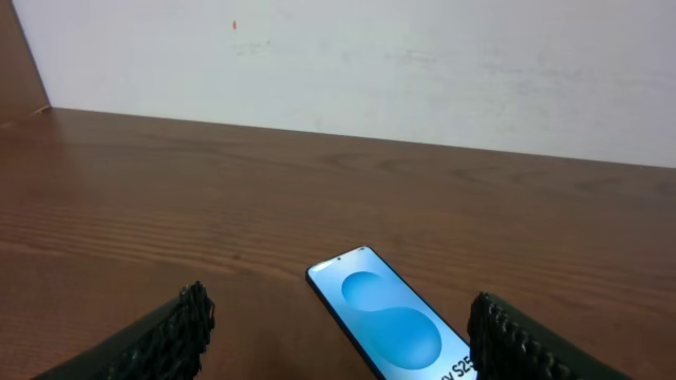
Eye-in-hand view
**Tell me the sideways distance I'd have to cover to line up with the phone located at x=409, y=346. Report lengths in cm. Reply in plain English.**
To line the gripper up with the phone located at x=409, y=346, it needs to move 5.3 cm right.

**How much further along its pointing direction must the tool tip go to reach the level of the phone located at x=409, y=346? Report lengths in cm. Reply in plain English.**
The phone located at x=409, y=346 lies ahead of the gripper tips, along the gripper axis, by 11.1 cm.

